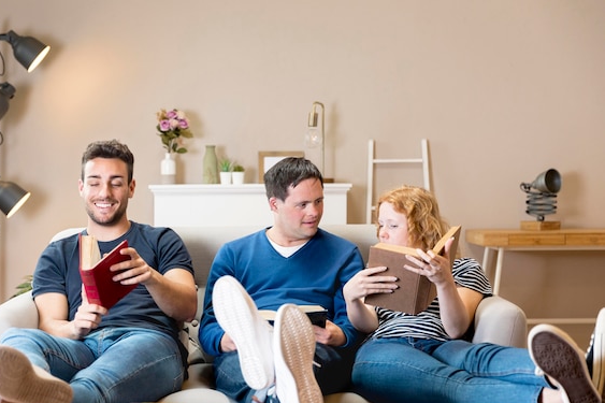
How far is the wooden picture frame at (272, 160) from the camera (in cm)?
463.7
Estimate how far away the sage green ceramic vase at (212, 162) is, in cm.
453.1
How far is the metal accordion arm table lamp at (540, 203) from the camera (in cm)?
448.0
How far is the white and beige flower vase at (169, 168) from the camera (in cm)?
452.7
